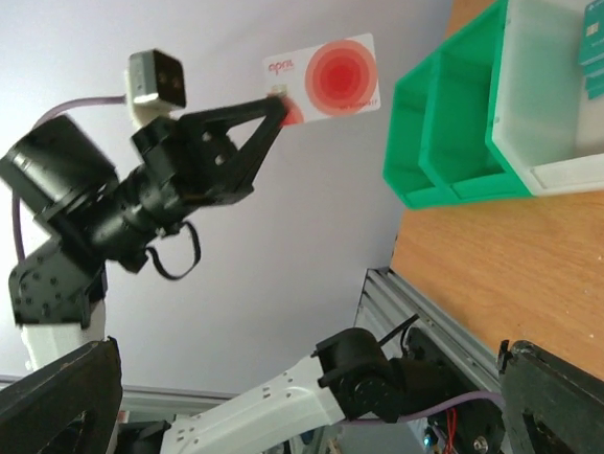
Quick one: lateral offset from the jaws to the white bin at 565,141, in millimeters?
Right: 223 mm.

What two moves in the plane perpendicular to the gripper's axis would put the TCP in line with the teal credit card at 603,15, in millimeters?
Right: 240 mm, up: 75 mm.

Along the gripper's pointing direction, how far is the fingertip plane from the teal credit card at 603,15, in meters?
Roughly 0.303 m.

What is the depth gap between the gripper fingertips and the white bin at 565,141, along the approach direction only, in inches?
Roughly 11.0 in.

